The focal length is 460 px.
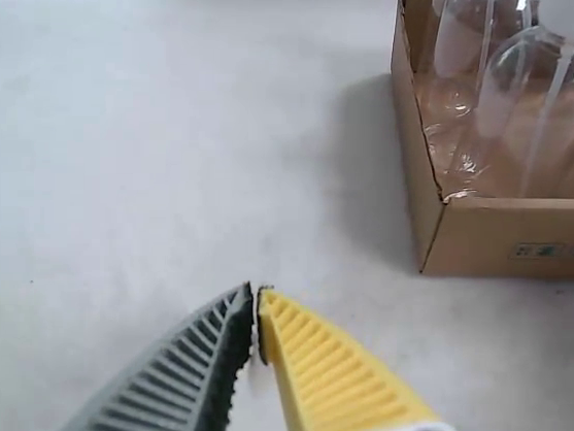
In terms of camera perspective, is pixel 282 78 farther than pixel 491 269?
Yes

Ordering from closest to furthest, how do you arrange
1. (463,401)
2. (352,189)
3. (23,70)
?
(463,401) < (352,189) < (23,70)

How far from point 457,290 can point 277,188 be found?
100 millimetres

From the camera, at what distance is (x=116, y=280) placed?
0.221m

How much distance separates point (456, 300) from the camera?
0.645ft

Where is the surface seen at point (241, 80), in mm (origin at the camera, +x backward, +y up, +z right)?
(-301, 87, -29)

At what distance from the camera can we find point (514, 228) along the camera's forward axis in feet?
0.571

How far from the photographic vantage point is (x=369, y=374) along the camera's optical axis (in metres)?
0.095

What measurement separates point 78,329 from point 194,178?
94mm

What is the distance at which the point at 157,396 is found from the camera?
8.7 centimetres

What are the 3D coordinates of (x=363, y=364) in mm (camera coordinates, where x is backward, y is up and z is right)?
(-98, -31, 16)

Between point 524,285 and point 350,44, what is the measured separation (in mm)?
190

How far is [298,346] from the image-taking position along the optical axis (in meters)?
0.106

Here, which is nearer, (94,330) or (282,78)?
(94,330)

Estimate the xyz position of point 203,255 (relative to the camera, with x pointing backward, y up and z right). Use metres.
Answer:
(-0.224, -0.019, -0.040)

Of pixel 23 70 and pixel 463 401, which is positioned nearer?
pixel 463 401

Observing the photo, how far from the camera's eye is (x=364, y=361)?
9.9 centimetres

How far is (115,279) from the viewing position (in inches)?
8.73

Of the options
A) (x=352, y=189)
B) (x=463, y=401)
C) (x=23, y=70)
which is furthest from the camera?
(x=23, y=70)

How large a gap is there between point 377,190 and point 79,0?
0.309m

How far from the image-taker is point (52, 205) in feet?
0.833

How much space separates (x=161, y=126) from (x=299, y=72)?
0.309ft

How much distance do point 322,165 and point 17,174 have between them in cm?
17.7
